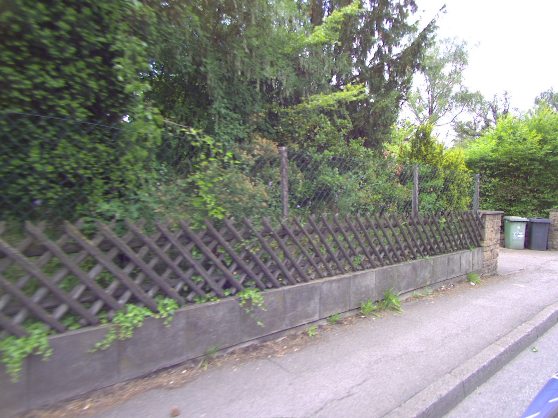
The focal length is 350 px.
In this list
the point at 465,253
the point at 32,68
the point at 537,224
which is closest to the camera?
the point at 32,68

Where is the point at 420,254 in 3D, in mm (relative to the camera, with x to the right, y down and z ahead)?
(2119, 654, 5150)

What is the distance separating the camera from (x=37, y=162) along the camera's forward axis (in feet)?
8.15

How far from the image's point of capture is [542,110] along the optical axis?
1181 centimetres

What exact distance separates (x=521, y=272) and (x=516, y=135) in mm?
6136

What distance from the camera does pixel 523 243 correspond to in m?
11.2

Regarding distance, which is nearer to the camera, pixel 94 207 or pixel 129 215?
pixel 94 207

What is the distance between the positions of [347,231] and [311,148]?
5.38 feet

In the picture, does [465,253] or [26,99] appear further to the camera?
[465,253]

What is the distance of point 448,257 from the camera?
217 inches

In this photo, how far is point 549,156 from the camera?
11.2 m

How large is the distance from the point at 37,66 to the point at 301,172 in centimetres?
325

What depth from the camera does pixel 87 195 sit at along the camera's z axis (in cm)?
283

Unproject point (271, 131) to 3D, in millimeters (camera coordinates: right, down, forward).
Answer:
(-115, -1154, 5341)

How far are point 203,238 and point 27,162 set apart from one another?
1.35m

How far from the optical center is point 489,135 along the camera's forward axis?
13290 mm

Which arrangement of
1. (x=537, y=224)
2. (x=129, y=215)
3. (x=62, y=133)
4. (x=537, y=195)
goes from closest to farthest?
(x=62, y=133)
(x=129, y=215)
(x=537, y=224)
(x=537, y=195)

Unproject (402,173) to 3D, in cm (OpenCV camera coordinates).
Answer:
(251, -69, 699)

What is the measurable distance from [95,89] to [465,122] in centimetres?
7309

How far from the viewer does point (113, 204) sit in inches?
98.3

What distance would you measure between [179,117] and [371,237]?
3.22 metres

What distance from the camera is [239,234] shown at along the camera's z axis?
3093 millimetres

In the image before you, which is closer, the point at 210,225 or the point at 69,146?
the point at 69,146
